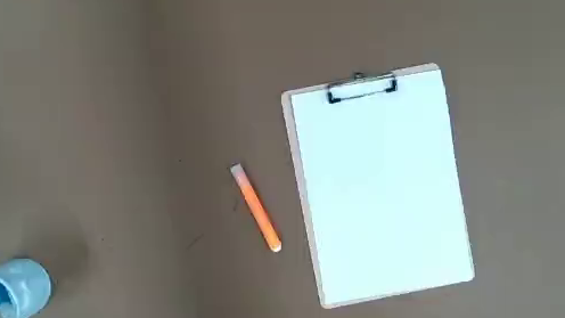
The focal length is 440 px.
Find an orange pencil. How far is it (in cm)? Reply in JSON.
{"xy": [256, 208], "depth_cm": 61.2}
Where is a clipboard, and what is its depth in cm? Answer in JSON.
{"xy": [377, 189], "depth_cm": 61.2}
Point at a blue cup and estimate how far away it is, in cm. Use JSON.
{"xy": [27, 287], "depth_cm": 56.6}
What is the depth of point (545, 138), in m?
0.608
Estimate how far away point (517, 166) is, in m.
0.610
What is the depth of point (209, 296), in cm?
62.3
